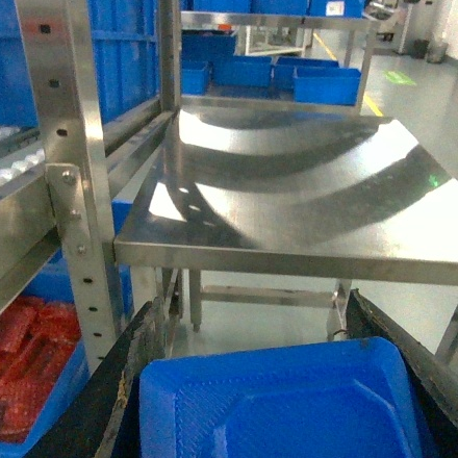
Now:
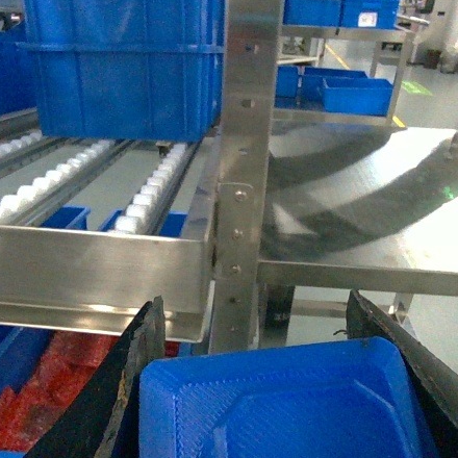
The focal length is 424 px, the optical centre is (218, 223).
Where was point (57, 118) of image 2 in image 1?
out of view
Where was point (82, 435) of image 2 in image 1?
on the gripper
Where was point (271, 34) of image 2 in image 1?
[64, 16]
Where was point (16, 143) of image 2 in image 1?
out of view
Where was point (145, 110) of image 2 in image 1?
hidden
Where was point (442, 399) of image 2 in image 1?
on the gripper
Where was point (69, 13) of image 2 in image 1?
out of view
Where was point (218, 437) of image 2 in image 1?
on the gripper
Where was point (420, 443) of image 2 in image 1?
on the gripper
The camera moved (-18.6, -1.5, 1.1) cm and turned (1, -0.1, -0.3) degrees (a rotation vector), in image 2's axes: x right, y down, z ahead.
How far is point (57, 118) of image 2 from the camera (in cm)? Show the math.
Match in image 1: out of view, so can't triangulate
Estimated depth ≈ 79.5 cm
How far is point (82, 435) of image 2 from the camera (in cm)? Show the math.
Match in image 1: it moves with the camera, so can't triangulate
Estimated depth ≈ 6.2 cm
